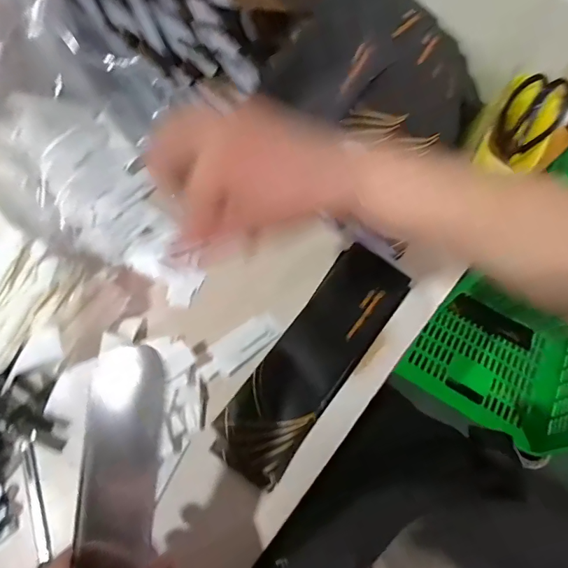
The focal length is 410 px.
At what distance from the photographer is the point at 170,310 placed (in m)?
0.498

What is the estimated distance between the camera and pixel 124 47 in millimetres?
490

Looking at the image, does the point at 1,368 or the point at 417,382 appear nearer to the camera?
the point at 1,368

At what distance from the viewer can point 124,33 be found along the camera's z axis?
0.491m

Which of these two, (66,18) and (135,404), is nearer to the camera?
(135,404)

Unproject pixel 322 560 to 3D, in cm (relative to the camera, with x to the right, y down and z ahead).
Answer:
(3.7, 26.5, 38.6)

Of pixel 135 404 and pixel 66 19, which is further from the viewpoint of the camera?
pixel 66 19

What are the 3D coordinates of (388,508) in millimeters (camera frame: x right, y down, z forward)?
(107, 231, 414)

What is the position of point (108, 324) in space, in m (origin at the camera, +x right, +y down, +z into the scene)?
(-0.202, 0.048, 0.472)

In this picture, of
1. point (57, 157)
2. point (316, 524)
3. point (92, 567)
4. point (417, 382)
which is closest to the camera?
point (92, 567)

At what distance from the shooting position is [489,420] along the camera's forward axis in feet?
3.190

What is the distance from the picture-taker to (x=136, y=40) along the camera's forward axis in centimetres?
49.1

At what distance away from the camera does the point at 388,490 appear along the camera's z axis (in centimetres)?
42.4

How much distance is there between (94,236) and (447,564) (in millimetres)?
474

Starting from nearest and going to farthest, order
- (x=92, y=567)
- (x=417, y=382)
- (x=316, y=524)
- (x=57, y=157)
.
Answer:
(x=92, y=567), (x=316, y=524), (x=57, y=157), (x=417, y=382)

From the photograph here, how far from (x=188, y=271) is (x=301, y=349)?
17.7 centimetres

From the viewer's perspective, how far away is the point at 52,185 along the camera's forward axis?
20.61 inches

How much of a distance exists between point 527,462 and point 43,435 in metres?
1.002

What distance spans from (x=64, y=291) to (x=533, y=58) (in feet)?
1.986

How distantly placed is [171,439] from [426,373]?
752mm

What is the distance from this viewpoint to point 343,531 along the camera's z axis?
40.4 centimetres

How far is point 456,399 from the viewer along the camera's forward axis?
0.987 m

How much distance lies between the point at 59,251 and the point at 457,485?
0.517 metres
